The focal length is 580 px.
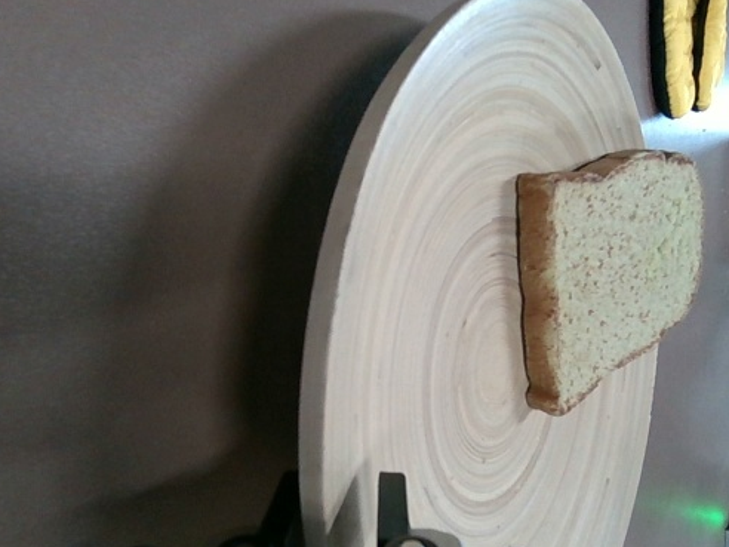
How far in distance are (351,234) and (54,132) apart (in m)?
0.068

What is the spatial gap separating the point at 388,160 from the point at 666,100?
448mm

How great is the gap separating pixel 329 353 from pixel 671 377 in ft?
1.912

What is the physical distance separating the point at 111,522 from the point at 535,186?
0.661 ft

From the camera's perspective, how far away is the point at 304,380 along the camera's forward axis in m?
0.127

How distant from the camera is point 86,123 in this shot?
0.133 m

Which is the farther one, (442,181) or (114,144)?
(442,181)

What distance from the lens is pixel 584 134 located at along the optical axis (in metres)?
0.284

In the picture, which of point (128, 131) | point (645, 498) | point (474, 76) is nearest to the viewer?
point (128, 131)

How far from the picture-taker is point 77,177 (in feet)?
0.430

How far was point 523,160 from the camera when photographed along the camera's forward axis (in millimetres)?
256

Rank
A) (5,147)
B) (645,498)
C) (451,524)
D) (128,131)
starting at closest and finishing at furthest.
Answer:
1. (5,147)
2. (128,131)
3. (451,524)
4. (645,498)

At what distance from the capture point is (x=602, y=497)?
32.0 centimetres

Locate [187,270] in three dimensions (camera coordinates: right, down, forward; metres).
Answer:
(-0.046, -0.001, 0.152)

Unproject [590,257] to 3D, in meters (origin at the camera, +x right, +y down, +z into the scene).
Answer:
(0.108, -0.008, 0.272)

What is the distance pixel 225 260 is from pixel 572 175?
16.9cm

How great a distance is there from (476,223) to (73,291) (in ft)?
0.509

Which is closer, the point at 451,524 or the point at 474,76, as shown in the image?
the point at 474,76

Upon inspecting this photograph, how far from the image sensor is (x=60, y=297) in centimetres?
12.8

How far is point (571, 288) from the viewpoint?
0.266 metres

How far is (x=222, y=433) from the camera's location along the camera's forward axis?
0.160m

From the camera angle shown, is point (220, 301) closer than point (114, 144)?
No

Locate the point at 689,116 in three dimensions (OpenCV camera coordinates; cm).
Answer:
(35.2, -17.0, 62.0)
